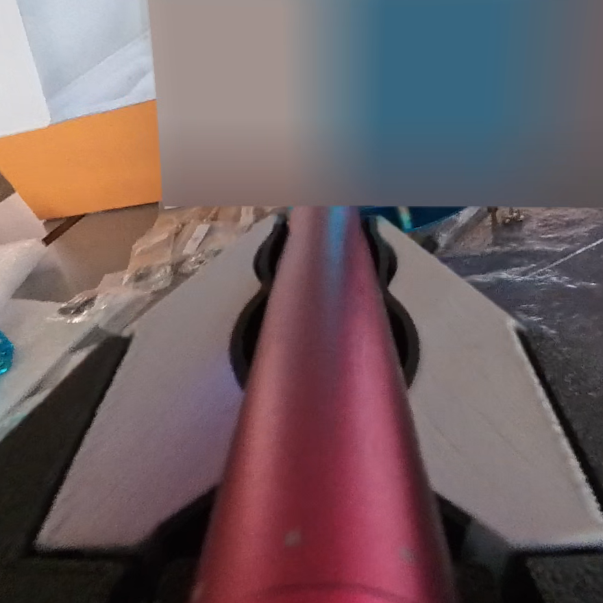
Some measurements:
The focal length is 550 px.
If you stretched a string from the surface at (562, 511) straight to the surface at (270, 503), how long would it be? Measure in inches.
1.4 inches
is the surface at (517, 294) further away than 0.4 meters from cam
no
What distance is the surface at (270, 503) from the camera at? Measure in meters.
0.056 meters
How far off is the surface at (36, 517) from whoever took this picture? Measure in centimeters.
6.9 centimeters
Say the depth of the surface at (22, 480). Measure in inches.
2.9 inches
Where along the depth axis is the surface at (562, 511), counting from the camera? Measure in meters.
0.066 meters
